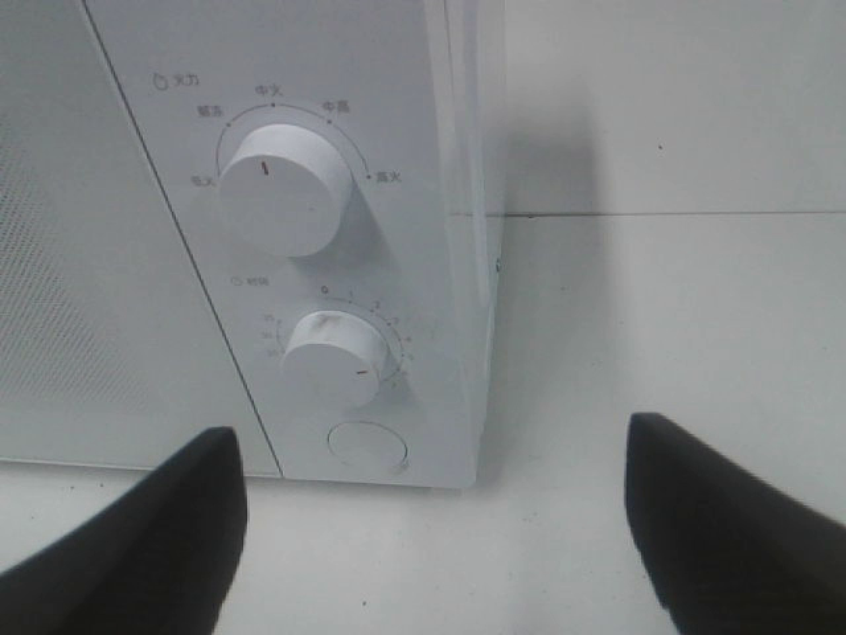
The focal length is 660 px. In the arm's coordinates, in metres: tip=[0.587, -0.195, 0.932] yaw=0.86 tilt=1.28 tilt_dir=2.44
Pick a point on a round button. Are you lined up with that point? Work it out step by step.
Round button: pixel (366, 445)
Going straight down, the gripper lands: below the image
Error right in the image ≈ -0.024 m
Error up in the image ≈ 0.107 m
Image right, in the arm's axes = (cos(yaw), sin(yaw)) = (cos(0.86), sin(0.86)) = (0.652, 0.758)
Image up, in the arm's axes = (-sin(yaw), cos(yaw)) = (-0.758, 0.652)
Move = error right · image right + error up · image up = -0.024 · (0.652, 0.758) + 0.107 · (-0.758, 0.652) = (-0.097, 0.052) m
Goal = tip + move = (0.587, -0.195) + (-0.097, 0.052) = (0.490, -0.143) m
Distance to move = √((-0.097)² + 0.052²) = 0.110 m
Lined up (within 0.02 m)? 0.110 ≥ 0.02, so no
